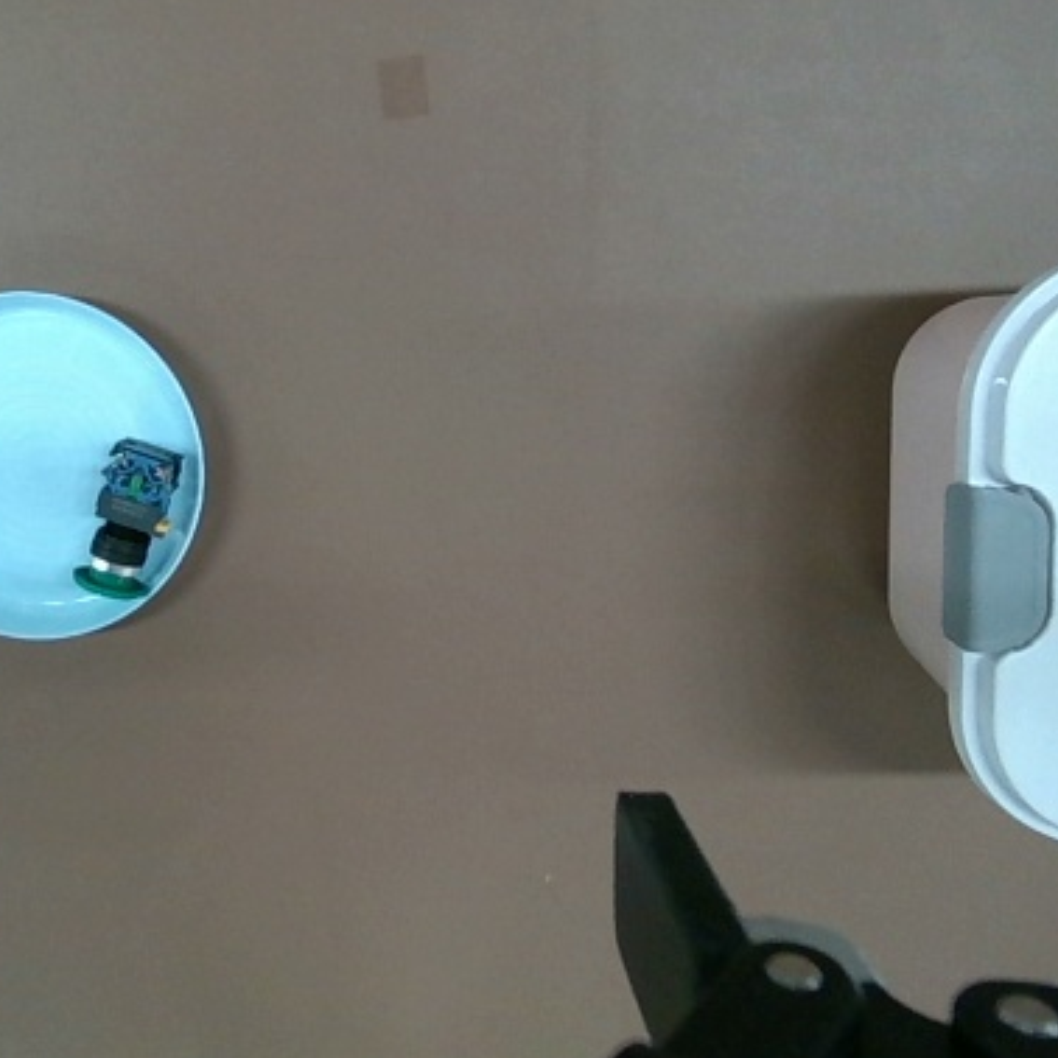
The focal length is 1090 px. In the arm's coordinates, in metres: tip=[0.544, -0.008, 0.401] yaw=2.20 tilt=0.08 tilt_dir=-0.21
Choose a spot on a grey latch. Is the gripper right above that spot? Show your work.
Grey latch: pixel (1000, 569)
Going straight down, the gripper lands at: (397, 414)
Error right in the image ≈ 0.235 m
Error up in the image ≈ -0.040 m
Image right, in the arm's axes = (cos(yaw), sin(yaw)) = (cos(2.20), sin(2.20)) = (-0.589, 0.808)
Image up, in the arm's axes = (-sin(yaw), cos(yaw)) = (-0.808, -0.589)
Move = error right × image right + error up × image up = 0.235 × (-0.589, 0.808) + (-0.040) × (-0.808, -0.589) = (-0.106, 0.213) m
New position = tip + move = (0.544, -0.008) + (-0.106, 0.213) = (0.438, 0.205) m
Length of the move = √((-0.106)² + 0.213²) = 0.238 m
Lined up (within 0.02 m)? 0.238 ≥ 0.02, so no
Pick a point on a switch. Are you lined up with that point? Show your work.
Switch: pixel (132, 522)
Going straight down, the gripper lands at: (397, 414)
Error right in the image ≈ -0.133 m
Error up in the image ≈ -0.049 m
Image right, in the arm's axes = (cos(yaw), sin(yaw)) = (cos(2.20), sin(2.20)) = (-0.589, 0.808)
Image up, in the arm's axes = (-sin(yaw), cos(yaw)) = (-0.808, -0.589)
Move = error right × image right + error up × image up = -0.133 × (-0.589, 0.808) + (-0.049) × (-0.808, -0.589) = (0.118, -0.079) m
New position = tip + move = (0.544, -0.008) + (0.118, -0.079) = (0.662, -0.087) m
Length of the move = √(0.118² + (-0.079)²) = 0.142 m
Lined up (within 0.02 m)? 0.142 ≥ 0.02, so no
